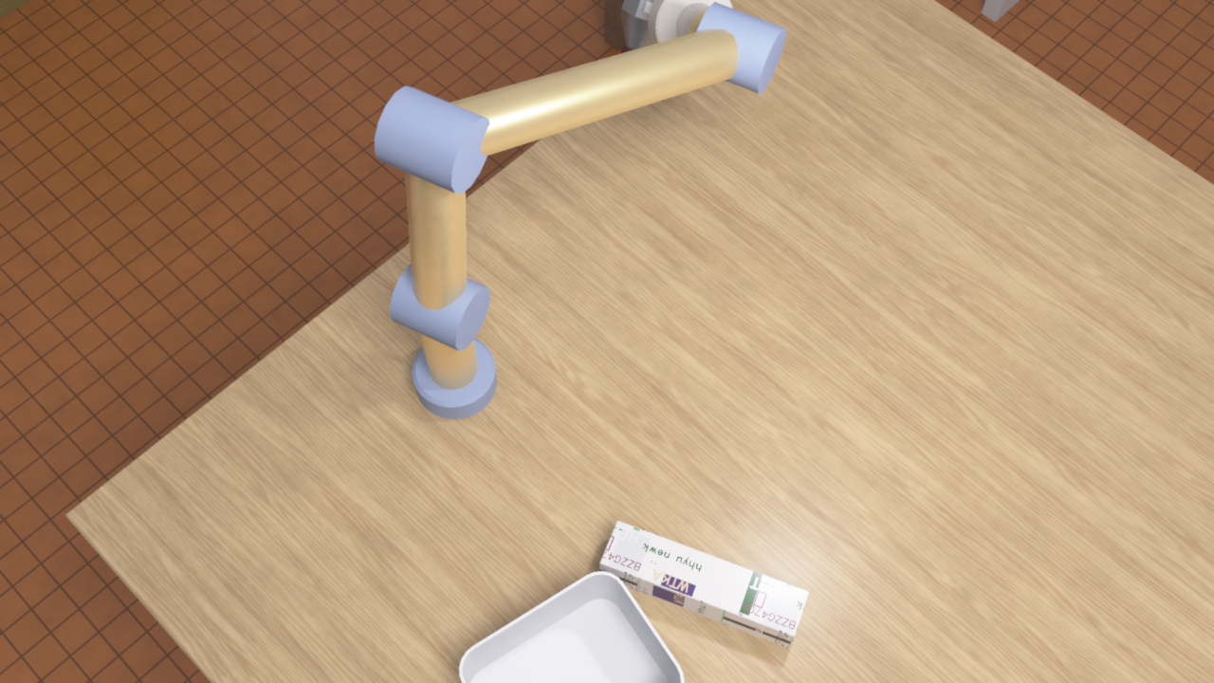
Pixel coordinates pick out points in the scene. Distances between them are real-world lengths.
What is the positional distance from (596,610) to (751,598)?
14.7 centimetres

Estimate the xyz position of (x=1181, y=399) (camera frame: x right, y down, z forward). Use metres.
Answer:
(0.594, 0.060, 1.332)

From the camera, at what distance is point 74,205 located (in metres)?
2.479

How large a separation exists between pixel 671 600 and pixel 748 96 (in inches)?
24.60

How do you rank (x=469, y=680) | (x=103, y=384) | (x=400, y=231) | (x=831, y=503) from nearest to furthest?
(x=469, y=680) < (x=831, y=503) < (x=103, y=384) < (x=400, y=231)

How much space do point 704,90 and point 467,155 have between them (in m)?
0.585

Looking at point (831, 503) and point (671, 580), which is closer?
point (671, 580)

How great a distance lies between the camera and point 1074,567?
124.3cm

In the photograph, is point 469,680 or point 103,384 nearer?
point 469,680

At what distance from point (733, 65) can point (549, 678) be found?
58.4 cm

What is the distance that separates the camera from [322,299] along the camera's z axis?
238.3 cm

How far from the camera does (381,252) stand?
2434mm

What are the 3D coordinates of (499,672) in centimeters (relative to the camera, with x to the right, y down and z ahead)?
(-9.9, 30.4, 118.5)

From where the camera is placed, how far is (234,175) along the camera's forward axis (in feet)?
8.258

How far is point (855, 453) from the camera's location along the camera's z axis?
51.11 inches

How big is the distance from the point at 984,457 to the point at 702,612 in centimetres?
33.4

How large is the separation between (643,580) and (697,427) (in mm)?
188

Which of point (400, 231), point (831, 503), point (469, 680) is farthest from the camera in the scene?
point (400, 231)

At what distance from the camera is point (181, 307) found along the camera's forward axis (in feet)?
7.781

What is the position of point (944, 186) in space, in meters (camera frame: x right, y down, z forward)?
(0.382, -0.176, 1.460)

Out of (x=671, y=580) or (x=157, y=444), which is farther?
(x=157, y=444)

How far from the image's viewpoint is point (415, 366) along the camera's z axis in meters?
1.302

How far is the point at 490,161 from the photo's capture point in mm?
2540
